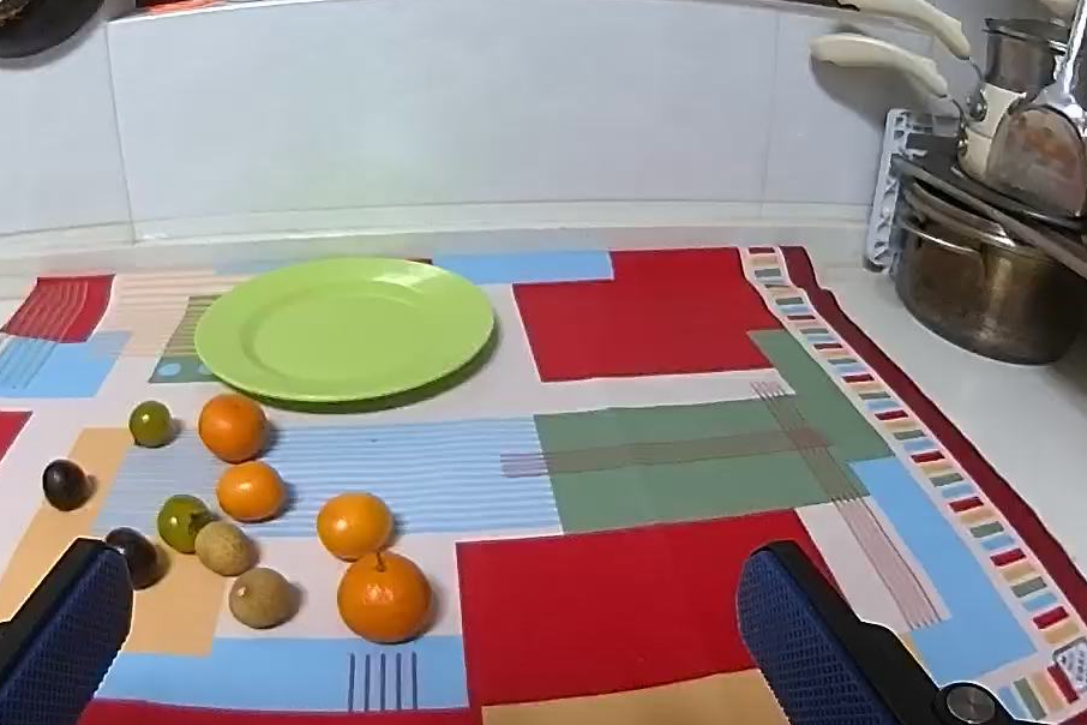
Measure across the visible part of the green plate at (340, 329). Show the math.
Physical size ≈ 21.4 cm
Edge pixels: (196, 331), (491, 331)
Apparent size = 491 − 196 = 295 px
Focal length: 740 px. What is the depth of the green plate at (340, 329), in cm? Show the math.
Depth = focal length × physical size / apparent size = 740 × 21.4 / 295 = 53.7 cm
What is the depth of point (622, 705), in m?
0.264
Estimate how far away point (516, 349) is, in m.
0.524
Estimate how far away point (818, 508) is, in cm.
35.9
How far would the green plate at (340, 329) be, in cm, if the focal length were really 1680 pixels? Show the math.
Depth = focal length × physical size / apparent size = 1680 × 21.4 / 295 = 121.9 cm
